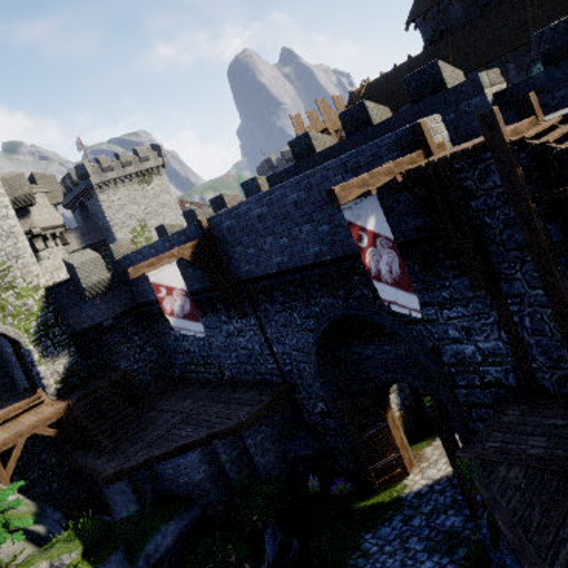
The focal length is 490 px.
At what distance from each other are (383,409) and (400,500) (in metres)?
2.82

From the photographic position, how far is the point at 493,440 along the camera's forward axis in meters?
11.0

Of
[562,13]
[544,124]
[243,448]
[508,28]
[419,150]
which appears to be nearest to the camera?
[544,124]

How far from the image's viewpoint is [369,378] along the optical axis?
17.6 m

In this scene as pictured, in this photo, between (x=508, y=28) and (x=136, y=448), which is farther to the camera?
(x=508, y=28)

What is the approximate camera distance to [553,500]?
8874 millimetres

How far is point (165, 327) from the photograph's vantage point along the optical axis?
25675 millimetres

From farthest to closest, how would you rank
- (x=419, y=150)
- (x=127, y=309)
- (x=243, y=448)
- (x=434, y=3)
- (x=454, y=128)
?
(x=434, y=3) → (x=127, y=309) → (x=243, y=448) → (x=454, y=128) → (x=419, y=150)

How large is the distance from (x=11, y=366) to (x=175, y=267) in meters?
17.5

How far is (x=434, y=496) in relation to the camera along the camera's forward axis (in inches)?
651

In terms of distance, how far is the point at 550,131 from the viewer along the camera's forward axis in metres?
9.17

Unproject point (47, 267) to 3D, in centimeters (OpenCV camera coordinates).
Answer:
(-1372, -111, 2928)

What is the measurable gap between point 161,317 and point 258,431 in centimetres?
935

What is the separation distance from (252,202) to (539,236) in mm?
9457

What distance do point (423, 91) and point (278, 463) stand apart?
552 inches

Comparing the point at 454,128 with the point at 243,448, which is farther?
the point at 243,448

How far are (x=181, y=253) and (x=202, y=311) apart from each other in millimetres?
4770

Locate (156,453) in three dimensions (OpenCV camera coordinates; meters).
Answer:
(-4.45, 5.80, 18.44)

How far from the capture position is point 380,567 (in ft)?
47.7

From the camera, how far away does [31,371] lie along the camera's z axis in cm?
2441

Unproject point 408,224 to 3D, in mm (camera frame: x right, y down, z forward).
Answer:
(3058, -1503, 11922)

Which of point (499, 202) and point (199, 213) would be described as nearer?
point (499, 202)

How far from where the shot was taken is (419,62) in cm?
3664
